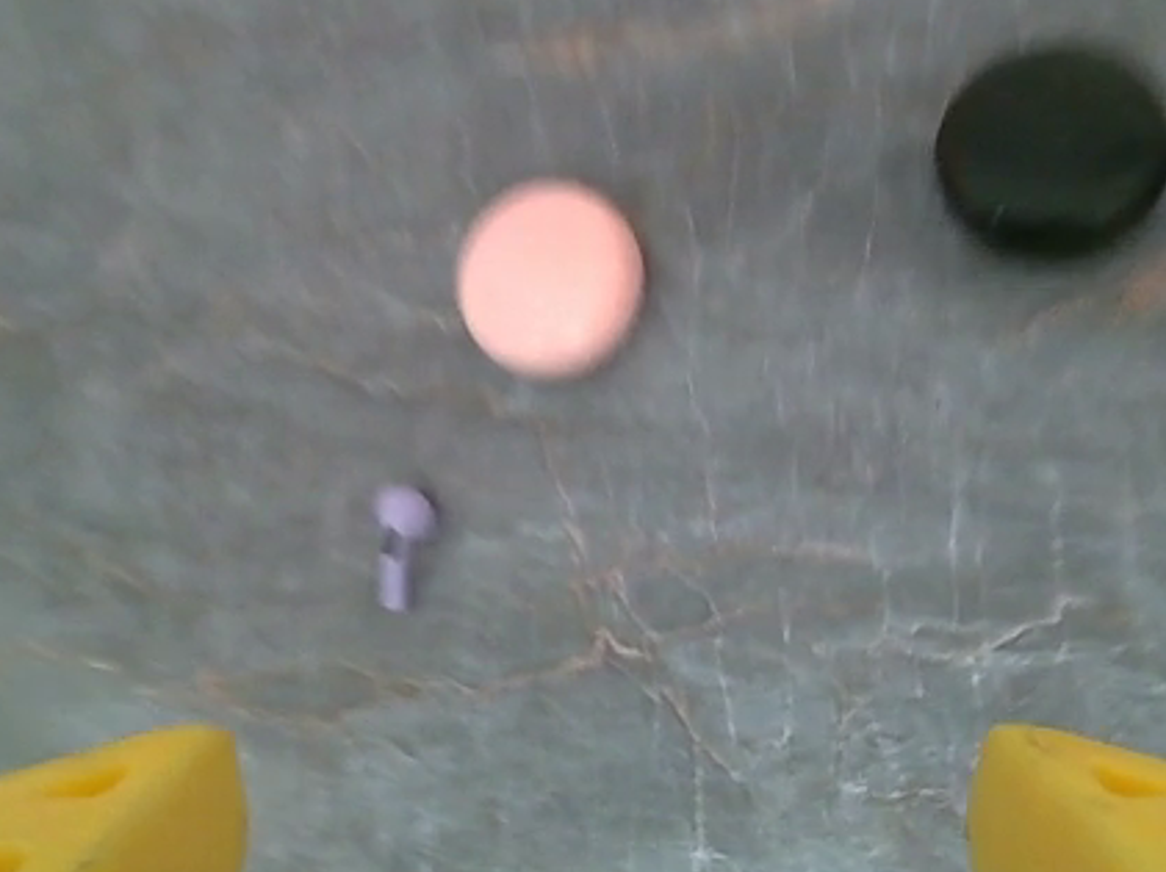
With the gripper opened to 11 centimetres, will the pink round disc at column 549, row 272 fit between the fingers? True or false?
true

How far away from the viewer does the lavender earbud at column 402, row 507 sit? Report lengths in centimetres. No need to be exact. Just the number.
28

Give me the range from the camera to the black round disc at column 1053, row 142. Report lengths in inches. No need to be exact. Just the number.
9

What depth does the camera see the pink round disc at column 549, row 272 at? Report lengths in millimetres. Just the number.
271

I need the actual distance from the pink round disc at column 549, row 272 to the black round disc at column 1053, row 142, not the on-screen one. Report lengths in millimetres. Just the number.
119

